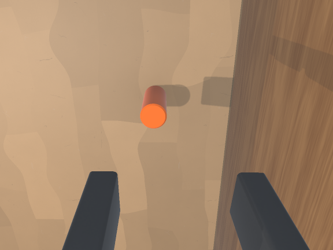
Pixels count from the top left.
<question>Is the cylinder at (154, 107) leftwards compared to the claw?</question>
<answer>yes</answer>
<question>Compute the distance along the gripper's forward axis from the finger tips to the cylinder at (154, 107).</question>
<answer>9.6 cm</answer>
